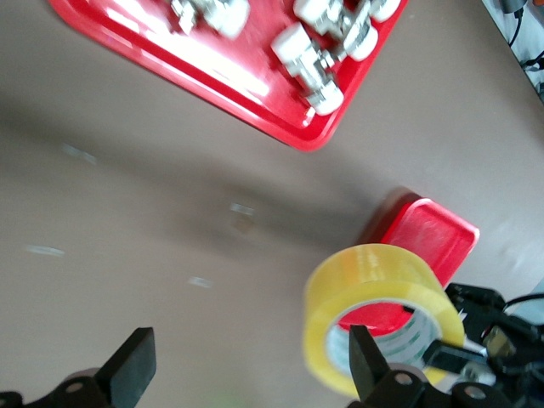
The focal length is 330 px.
**Question:** From where the camera stands, is the tape near 373,272 or the spot at 8,284 closer? Reply in plain English.
**Answer:** The tape near 373,272 is nearer.

**Question:** How far off is the spot at 84,140 from whoever took this picture? Reply in plain English.
**Answer:** The depth is 36.0 centimetres.

**Question:** The spot at 461,336 closer than 60 centimetres to the lens? Yes or no?
**Answer:** yes

